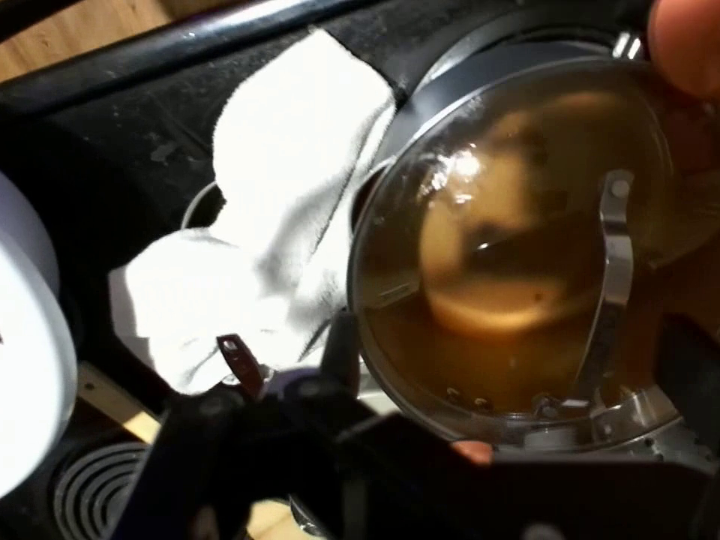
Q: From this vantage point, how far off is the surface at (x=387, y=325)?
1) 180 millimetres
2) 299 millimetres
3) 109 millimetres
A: 2
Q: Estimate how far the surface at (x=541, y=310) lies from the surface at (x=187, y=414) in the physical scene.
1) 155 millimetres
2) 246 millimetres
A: 2
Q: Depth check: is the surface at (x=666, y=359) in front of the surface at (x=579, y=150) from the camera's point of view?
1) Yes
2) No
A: 1
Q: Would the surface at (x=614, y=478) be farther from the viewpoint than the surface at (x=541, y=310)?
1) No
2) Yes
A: 1
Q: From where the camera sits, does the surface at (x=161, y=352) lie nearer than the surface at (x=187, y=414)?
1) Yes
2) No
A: 2
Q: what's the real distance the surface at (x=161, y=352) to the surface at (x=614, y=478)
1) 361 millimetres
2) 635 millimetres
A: 1
